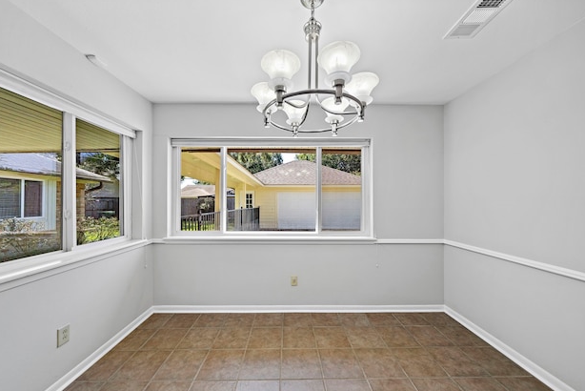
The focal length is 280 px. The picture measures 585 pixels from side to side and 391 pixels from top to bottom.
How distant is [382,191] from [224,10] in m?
2.32

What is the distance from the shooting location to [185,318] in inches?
116

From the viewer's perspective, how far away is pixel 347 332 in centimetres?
266

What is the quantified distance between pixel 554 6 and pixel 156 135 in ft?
11.2

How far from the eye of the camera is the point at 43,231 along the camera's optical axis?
6.24 ft

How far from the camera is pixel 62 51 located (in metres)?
1.88

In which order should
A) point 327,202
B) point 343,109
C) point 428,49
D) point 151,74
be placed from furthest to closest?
point 327,202, point 151,74, point 428,49, point 343,109

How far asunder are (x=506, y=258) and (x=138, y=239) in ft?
11.2

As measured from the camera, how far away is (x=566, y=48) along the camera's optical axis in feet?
5.98

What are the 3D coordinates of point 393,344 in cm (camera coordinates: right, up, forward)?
(90, -132, 244)

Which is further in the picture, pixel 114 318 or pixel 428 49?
pixel 114 318

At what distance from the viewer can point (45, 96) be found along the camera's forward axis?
6.04 ft

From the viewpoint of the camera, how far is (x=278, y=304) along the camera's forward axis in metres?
3.11

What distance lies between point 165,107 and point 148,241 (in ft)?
4.92

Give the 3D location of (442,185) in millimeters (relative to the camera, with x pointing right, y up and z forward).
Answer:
(1702, 112, 3154)

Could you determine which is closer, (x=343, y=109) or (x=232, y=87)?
(x=343, y=109)

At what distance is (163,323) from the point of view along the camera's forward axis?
9.28 feet

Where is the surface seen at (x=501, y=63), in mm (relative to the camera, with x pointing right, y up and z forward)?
(1667, 1051, 2226)

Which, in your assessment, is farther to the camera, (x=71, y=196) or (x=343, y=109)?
(x=71, y=196)

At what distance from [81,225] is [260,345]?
1793 mm

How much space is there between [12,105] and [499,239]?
365 cm

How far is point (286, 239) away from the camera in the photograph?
3.12 meters

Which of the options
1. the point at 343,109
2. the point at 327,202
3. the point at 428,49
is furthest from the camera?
the point at 327,202
